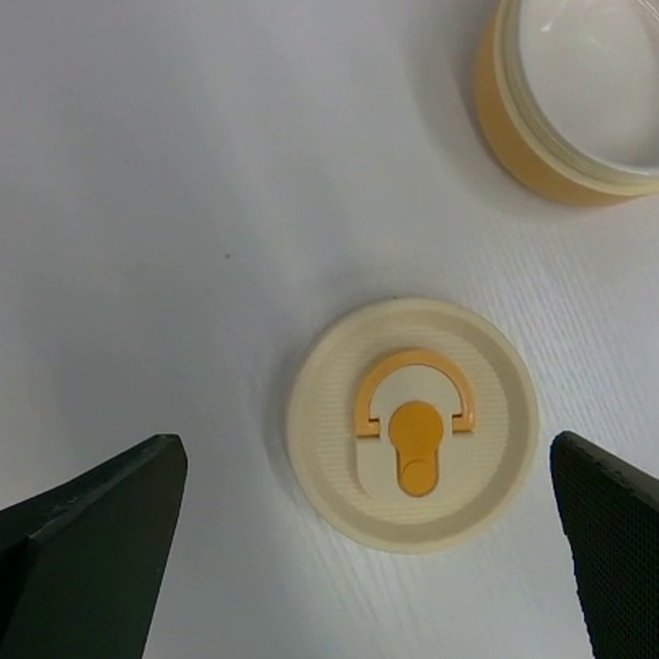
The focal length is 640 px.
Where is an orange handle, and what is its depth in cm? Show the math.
Pixel: (413, 446)
Edges: (415, 402), (415, 496)
Size in the image = 496 - 402 = 94 px
True size ≈ 4.2 cm
Distance = focal length × true size / size in the image = 640 × 4.2 / 94 = 28.6 cm
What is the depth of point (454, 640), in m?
0.306
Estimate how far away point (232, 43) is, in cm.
28.2
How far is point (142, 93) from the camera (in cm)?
27.8
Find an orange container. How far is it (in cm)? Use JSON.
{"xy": [622, 77], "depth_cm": 30.6}
